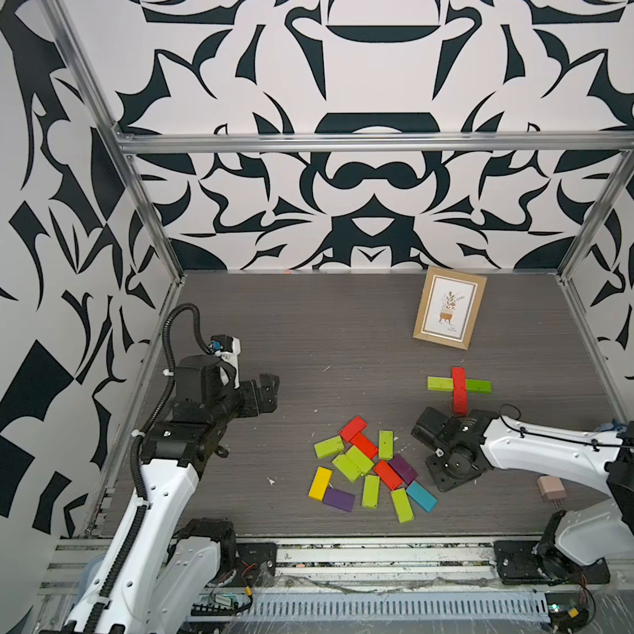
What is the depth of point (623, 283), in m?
1.024
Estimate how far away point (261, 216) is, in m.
1.125
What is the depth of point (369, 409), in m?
0.947
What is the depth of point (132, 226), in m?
1.029
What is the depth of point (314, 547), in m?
0.784
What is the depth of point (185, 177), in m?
1.026
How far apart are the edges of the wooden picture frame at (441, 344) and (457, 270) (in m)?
0.193
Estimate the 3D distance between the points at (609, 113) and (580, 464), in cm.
81.2
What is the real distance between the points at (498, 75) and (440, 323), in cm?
55.9
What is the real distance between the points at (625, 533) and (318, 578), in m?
0.507
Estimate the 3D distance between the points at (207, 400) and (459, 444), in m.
0.382
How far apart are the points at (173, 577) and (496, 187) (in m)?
1.050
